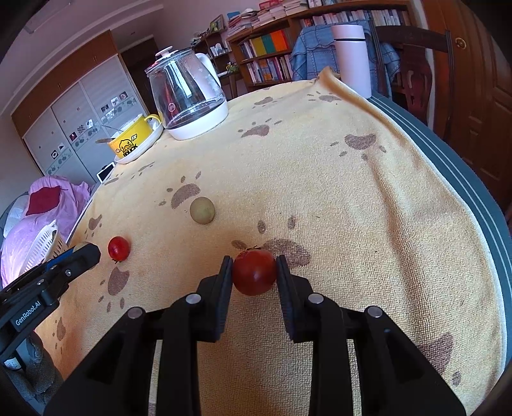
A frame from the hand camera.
> Let's figure out how wide the pale round fruit at (201, 207) is. [millimetres]
27
> Depth estimate for the tomato at (255, 270), please. [millimetres]
110
> The paw-print cloth is how far from the camera (millimetres)?
201
